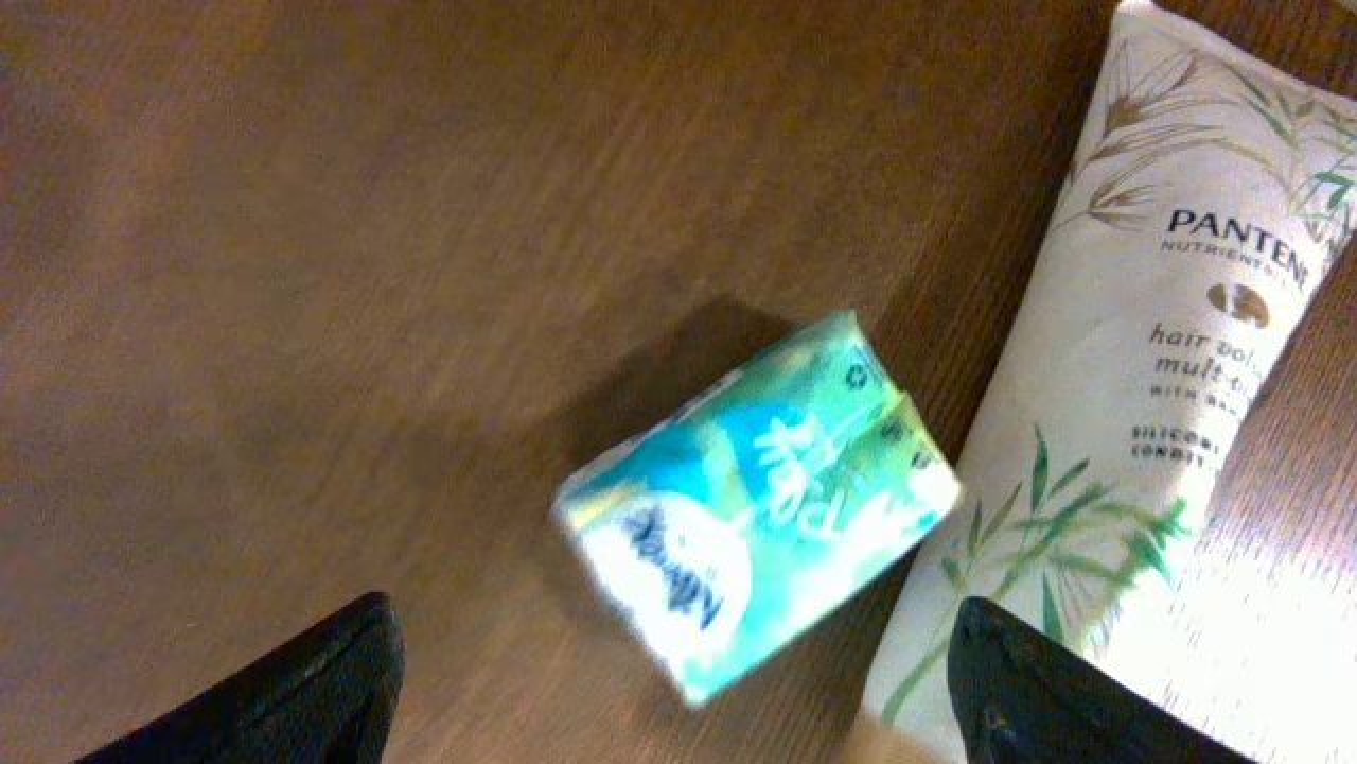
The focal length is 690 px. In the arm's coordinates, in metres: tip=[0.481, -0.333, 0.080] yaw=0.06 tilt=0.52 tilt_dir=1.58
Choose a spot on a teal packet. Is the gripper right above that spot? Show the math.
Teal packet: pixel (736, 518)
Going straight down, the gripper lands at: (666, 572)
Error right in the image ≈ 0.015 m
Error up in the image ≈ 0.011 m
Image right, in the arm's axes = (cos(yaw), sin(yaw)) = (cos(0.06), sin(0.06)) = (0.998, 0.060)
Image up, in the arm's axes = (-sin(yaw), cos(yaw)) = (-0.060, 0.998)
Move = error right × image right + error up × image up = 0.015 × (0.998, 0.060) + 0.011 × (-0.060, 0.998) = (0.014, 0.012) m
New position = tip + move = (0.481, -0.333) + (0.014, 0.012) = (0.495, -0.321) m
Length of the move = √(0.014² + 0.012²) = 0.018 m
Lined up (within 0.02 m)? 0.018 < 0.02, so yes
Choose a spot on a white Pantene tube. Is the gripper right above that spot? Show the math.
White Pantene tube: pixel (1203, 221)
Going straight down, the gripper lands at: (666, 572)
Error right in the image ≈ 0.118 m
Error up in the image ≈ 0.075 m
Image right, in the arm's axes = (cos(yaw), sin(yaw)) = (cos(0.06), sin(0.06)) = (0.998, 0.060)
Image up, in the arm's axes = (-sin(yaw), cos(yaw)) = (-0.060, 0.998)
Move = error right × image right + error up × image up = 0.118 × (0.998, 0.060) + 0.075 × (-0.060, 0.998) = (0.113, 0.082) m
New position = tip + move = (0.481, -0.333) + (0.113, 0.082) = (0.594, -0.251) m
Length of the move = √(0.113² + 0.082²) = 0.140 m
Lined up (within 0.02 m)? 0.140 ≥ 0.02, so no
